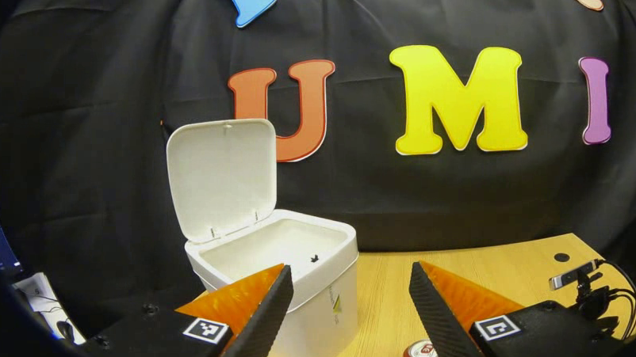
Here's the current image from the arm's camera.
Between the spot at (x=215, y=111) and the spot at (x=185, y=198), the one that comes first in depth is the spot at (x=185, y=198).
Between the spot at (x=446, y=176) and the spot at (x=151, y=225), the one that comes first in depth is the spot at (x=446, y=176).
Between the spot at (x=160, y=54) and the spot at (x=457, y=141), the one that comes first in depth is the spot at (x=457, y=141).
Taking depth into account, the spot at (x=185, y=198) and the spot at (x=160, y=54) are 694 mm apart.
From where the picture was taken, the spot at (x=454, y=16) is about 447 mm away.
The distance of the spot at (x=454, y=16) from the spot at (x=215, y=111) is about 724 mm.
